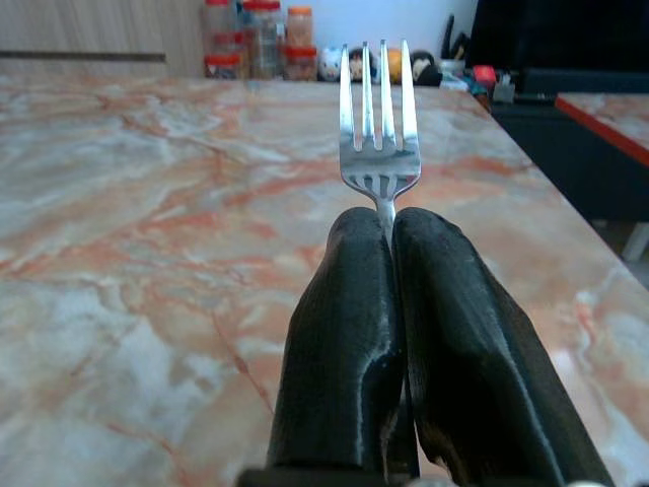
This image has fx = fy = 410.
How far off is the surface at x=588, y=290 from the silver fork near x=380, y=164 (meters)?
Approximately 0.219 m.

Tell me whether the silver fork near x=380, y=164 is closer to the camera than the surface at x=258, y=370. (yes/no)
yes

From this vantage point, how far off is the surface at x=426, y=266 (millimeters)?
The surface at x=426, y=266 sits about 71 mm away.

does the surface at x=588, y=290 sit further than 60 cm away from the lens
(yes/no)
no

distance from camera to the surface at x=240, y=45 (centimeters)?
Close to 129.5 cm.

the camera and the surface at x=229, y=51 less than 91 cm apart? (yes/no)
no

